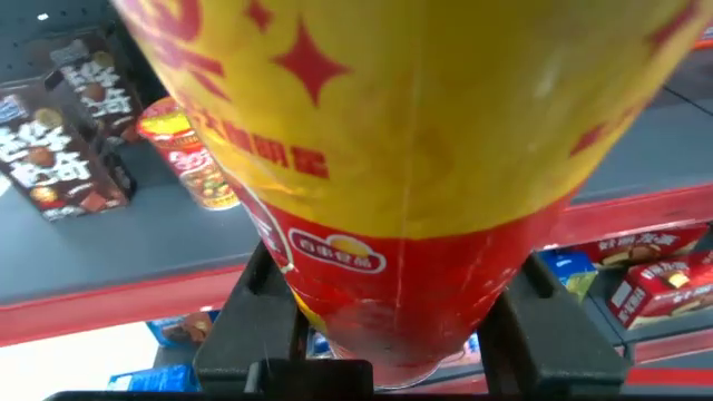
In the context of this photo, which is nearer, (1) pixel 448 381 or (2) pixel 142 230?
(2) pixel 142 230

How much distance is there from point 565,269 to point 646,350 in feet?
0.763

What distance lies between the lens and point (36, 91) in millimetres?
317

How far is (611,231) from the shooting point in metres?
0.368

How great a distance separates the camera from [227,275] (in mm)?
341

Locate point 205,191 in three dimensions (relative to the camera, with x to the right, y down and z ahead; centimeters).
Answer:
(-15.0, -1.5, 36.7)

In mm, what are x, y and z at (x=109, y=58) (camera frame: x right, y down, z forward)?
(-289, -174, 427)

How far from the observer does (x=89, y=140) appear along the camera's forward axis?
36.2 cm

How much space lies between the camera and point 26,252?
1.190 feet

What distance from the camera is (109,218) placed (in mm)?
398

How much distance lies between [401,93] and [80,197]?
1.539 ft

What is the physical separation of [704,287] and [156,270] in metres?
0.824

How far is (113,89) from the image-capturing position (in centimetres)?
45.1

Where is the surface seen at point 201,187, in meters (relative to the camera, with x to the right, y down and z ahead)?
(-0.153, -0.018, 0.363)

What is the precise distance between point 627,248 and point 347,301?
83.8 cm

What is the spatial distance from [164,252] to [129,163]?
187mm

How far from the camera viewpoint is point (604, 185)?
1.211ft

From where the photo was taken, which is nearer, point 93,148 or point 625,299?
point 93,148

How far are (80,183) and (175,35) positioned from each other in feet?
1.448

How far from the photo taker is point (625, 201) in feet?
1.174

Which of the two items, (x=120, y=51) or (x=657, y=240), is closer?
(x=120, y=51)
